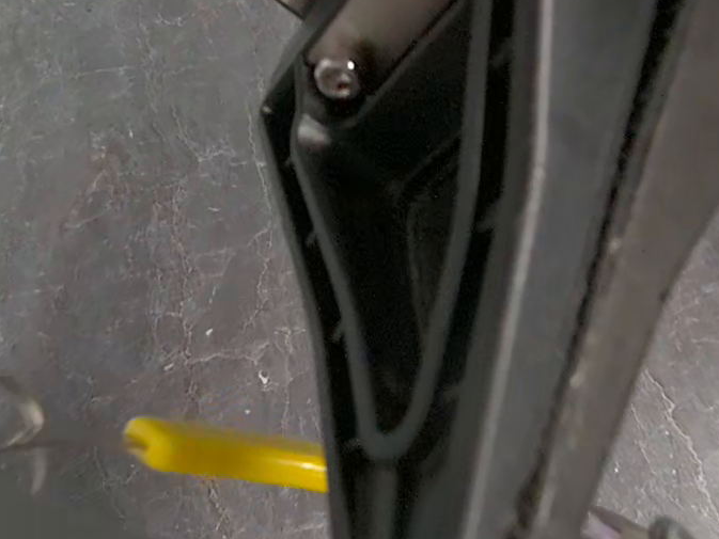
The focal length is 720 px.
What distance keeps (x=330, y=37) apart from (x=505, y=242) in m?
0.050

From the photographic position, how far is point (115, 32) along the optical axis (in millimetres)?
591

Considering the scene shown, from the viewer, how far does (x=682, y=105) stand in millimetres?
70

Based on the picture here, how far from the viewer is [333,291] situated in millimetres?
89

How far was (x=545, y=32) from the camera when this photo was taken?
6.3 centimetres

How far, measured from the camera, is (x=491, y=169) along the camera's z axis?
6.7 centimetres

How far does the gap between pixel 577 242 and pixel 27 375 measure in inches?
17.78

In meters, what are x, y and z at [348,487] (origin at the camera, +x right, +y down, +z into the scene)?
(-0.001, 0.020, 0.071)

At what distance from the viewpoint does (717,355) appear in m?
0.389

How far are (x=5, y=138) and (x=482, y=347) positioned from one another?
57.3cm

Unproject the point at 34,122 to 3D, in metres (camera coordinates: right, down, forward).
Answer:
(-0.248, -0.107, 0.555)

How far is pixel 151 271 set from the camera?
472mm

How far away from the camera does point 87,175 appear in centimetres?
52.0

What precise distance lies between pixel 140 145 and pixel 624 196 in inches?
19.82

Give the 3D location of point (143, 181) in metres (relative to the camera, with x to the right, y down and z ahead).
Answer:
(-0.151, -0.059, 0.509)

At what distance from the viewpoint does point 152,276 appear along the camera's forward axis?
470 millimetres
